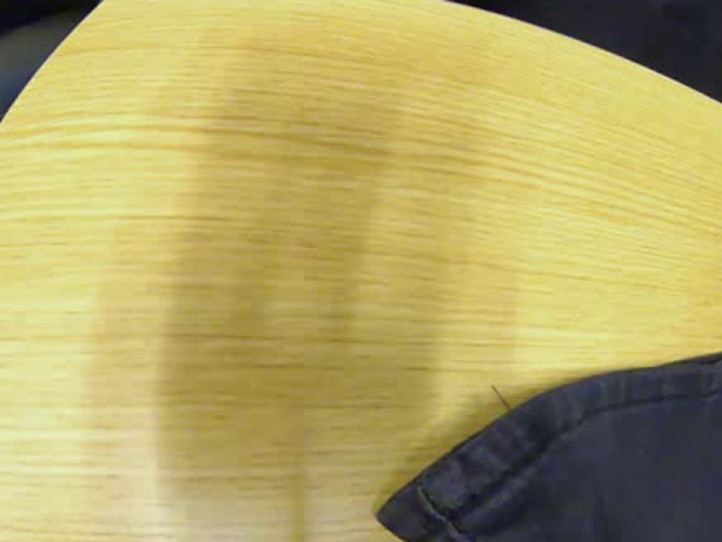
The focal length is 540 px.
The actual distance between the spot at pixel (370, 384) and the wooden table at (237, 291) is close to 0.040 m.
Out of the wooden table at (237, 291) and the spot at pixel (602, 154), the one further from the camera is the spot at pixel (602, 154).
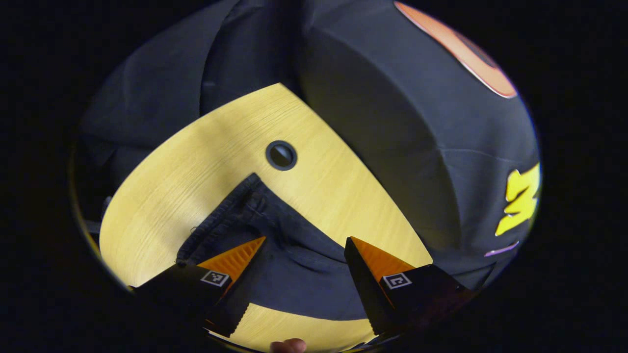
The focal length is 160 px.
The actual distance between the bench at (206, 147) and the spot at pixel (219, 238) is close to 0.140 m.
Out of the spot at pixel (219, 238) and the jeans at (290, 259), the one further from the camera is the jeans at (290, 259).
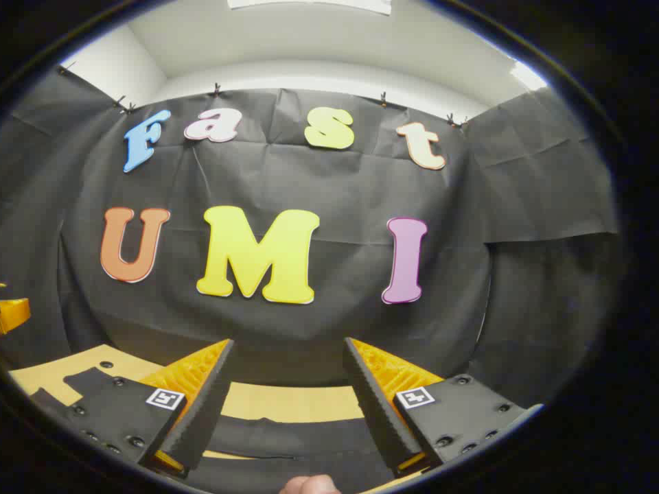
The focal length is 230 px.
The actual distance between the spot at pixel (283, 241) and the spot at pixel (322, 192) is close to 0.229 m.
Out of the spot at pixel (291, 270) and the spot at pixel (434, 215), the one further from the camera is the spot at pixel (434, 215).
